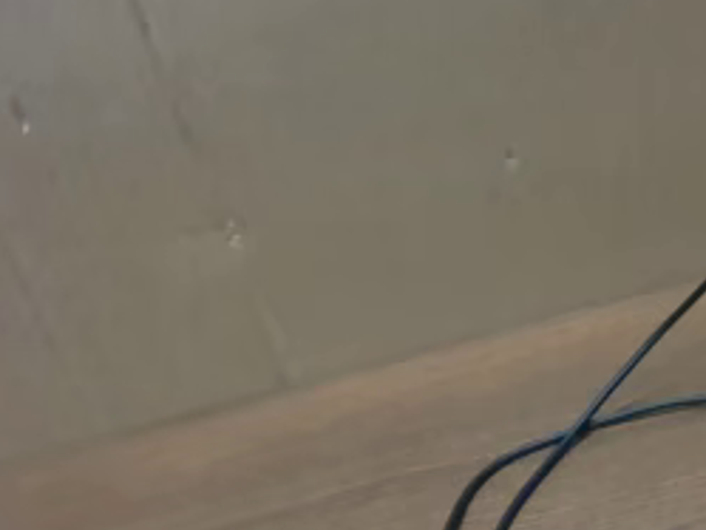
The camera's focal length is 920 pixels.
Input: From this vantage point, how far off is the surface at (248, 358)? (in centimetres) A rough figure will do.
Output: 66
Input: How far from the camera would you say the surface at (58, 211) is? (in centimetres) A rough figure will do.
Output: 65
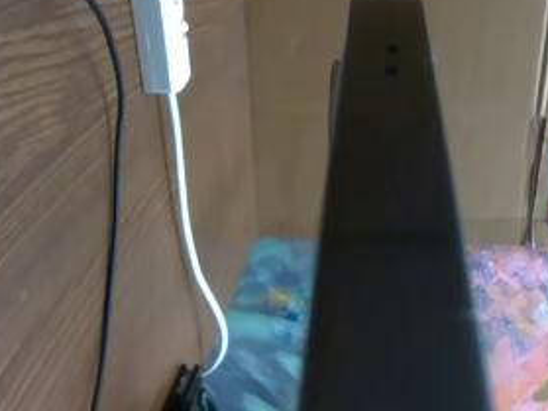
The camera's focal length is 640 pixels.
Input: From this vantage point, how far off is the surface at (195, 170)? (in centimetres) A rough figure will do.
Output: 70
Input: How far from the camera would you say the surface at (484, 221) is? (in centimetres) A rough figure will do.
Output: 100
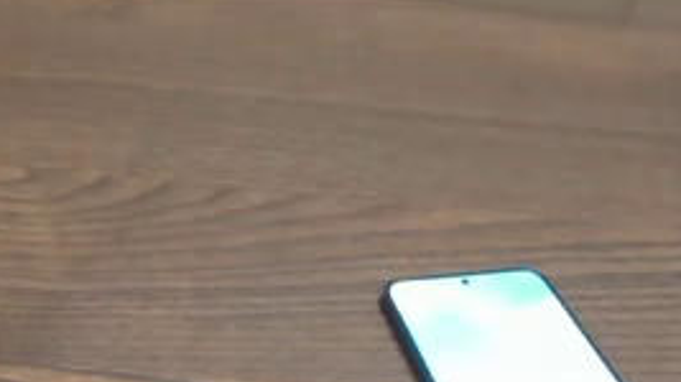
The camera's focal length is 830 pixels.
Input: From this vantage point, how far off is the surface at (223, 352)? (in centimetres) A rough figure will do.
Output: 32
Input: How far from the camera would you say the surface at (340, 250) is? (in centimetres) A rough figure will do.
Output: 38
